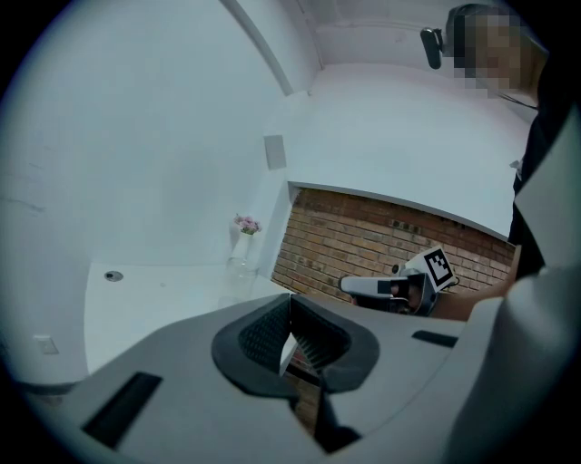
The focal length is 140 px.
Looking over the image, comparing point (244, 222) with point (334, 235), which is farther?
point (334, 235)

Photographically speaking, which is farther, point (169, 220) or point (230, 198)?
point (230, 198)

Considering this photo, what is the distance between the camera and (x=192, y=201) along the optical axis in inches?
20.95

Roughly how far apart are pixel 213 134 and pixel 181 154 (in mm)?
187

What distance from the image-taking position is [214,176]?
59.7 centimetres

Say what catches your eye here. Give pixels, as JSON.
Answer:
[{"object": "cup", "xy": [241, 271]}]

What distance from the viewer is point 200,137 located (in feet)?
1.526

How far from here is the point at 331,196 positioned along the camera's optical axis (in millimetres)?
925

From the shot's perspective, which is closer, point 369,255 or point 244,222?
point 244,222

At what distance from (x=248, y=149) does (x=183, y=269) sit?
732mm

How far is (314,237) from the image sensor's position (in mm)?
929

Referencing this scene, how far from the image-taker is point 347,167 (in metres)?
0.755

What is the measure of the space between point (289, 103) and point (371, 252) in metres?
1.172

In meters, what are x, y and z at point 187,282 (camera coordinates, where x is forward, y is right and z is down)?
(0.447, -0.403, 0.201)

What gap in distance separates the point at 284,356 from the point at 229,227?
686 mm

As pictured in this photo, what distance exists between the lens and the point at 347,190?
77.8cm

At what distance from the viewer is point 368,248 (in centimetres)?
78.3

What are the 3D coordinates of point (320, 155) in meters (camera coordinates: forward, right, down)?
(0.835, 0.197, -0.507)
